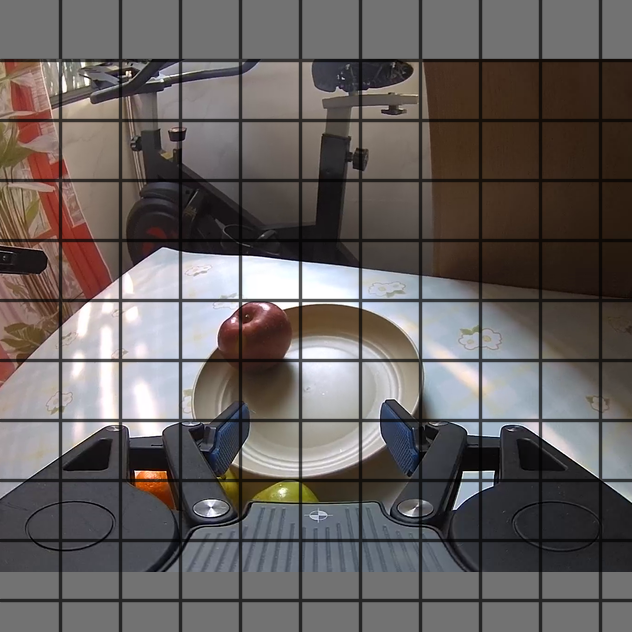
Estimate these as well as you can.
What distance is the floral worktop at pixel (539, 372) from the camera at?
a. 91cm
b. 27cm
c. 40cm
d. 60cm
b

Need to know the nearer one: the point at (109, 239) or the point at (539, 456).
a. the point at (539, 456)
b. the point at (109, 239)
a

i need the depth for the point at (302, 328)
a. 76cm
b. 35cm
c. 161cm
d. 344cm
b

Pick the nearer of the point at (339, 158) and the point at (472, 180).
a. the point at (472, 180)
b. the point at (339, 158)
a

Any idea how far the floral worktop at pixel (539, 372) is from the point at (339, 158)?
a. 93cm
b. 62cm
b

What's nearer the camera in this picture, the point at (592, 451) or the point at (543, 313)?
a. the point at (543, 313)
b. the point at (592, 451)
b

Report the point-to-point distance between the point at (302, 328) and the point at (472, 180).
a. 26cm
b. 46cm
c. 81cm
a

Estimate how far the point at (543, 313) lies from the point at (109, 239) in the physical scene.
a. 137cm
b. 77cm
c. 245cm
a

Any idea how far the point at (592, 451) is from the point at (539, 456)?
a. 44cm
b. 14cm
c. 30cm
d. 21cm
d

